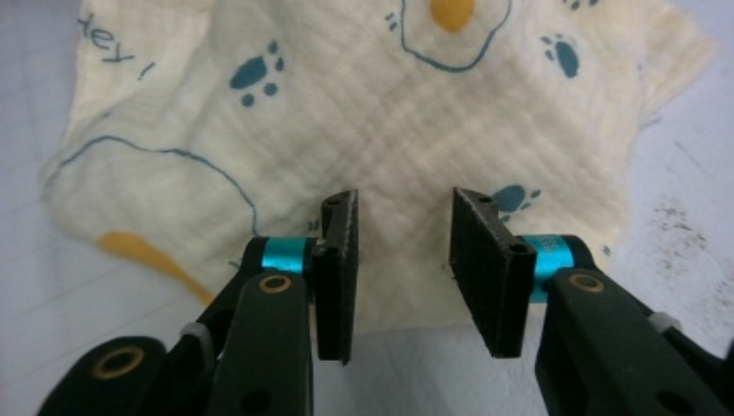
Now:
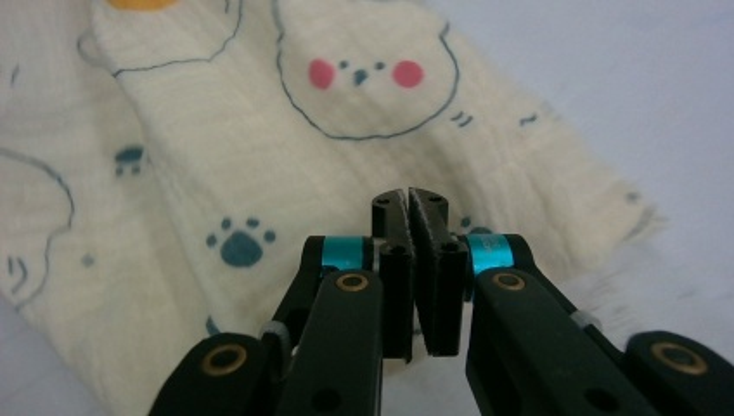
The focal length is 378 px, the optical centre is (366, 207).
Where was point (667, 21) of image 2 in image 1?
out of view
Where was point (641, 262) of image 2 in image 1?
out of view
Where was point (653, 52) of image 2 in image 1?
out of view
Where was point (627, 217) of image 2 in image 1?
out of view
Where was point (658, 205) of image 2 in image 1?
out of view
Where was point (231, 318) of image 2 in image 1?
hidden
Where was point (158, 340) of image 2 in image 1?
hidden
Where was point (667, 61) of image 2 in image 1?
out of view
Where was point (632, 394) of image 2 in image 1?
on the gripper
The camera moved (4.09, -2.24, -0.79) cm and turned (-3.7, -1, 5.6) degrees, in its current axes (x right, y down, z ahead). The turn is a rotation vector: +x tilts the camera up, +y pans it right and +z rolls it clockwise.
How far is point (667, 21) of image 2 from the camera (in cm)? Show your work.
Match in image 1: out of view, so can't triangulate
Estimated depth ≈ 15.1 cm
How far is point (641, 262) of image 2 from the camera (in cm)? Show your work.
Match in image 1: out of view, so can't triangulate
Estimated depth ≈ 12.2 cm
